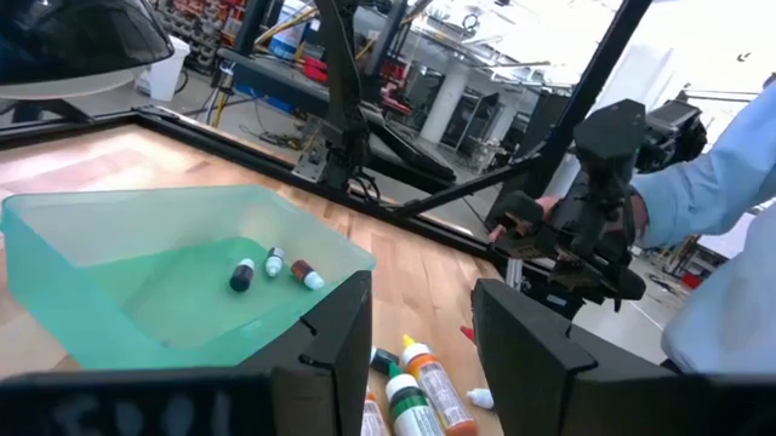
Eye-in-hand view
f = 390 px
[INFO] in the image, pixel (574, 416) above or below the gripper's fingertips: below
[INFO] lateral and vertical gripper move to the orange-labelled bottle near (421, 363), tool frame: 1 inch to the right, then 7 inches down
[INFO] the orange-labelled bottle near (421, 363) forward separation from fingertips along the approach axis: 7 inches
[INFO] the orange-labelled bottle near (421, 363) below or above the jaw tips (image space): below
